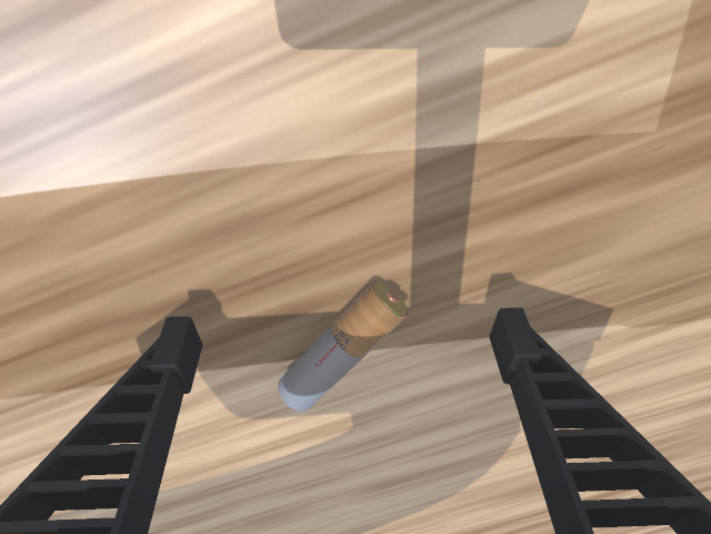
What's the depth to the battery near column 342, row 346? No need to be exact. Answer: Approx. 13 centimetres.
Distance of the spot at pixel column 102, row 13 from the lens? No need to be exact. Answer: Approx. 9 centimetres.
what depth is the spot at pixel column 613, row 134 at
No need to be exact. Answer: Approx. 12 centimetres.
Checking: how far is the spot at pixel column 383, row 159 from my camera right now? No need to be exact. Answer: Approx. 11 centimetres.
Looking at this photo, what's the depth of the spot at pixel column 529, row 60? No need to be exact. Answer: Approx. 10 centimetres.
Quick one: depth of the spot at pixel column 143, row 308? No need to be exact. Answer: Approx. 13 centimetres.
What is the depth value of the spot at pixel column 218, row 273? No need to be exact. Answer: Approx. 13 centimetres.
